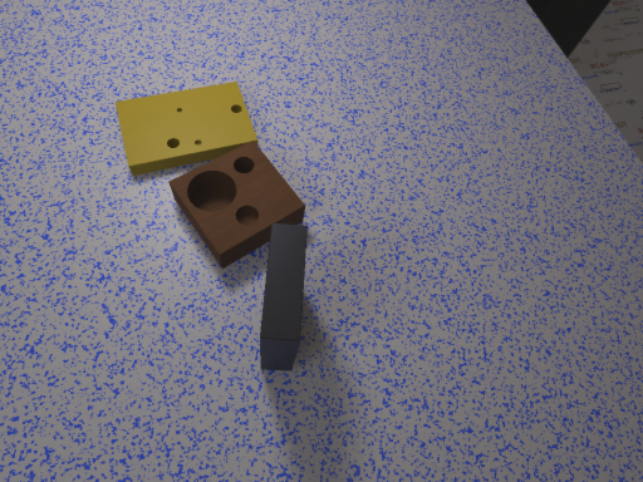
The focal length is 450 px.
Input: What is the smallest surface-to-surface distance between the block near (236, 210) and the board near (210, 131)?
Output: 1.3cm
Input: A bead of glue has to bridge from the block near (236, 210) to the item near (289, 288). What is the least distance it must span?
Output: 3.6cm
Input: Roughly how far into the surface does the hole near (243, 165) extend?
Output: 2.3cm
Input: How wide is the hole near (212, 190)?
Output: 5.2cm
